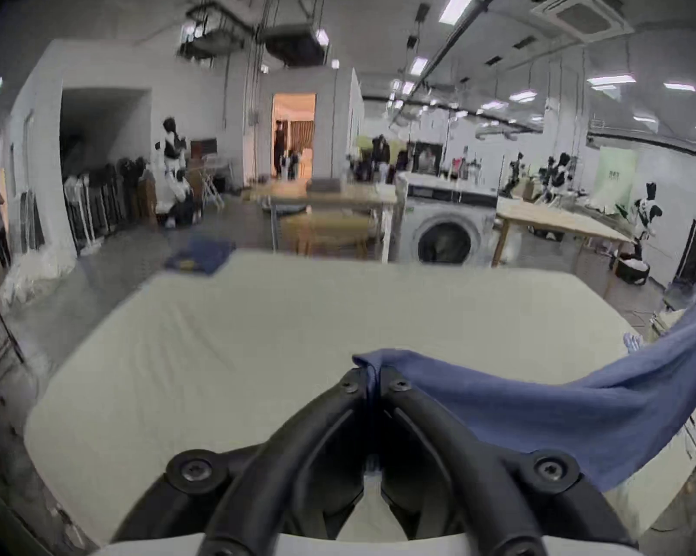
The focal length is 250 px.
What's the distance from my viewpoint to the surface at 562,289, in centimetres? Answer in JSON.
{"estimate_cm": 83.2}
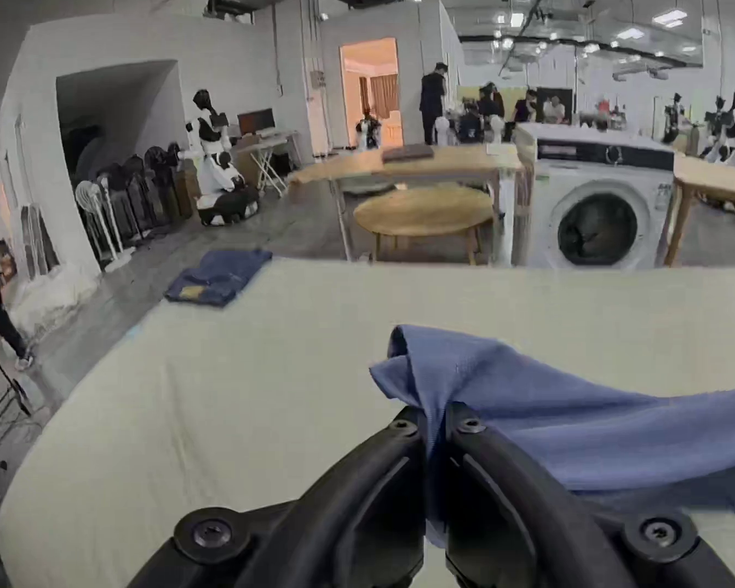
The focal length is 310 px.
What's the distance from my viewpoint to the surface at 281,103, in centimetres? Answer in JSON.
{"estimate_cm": 493.9}
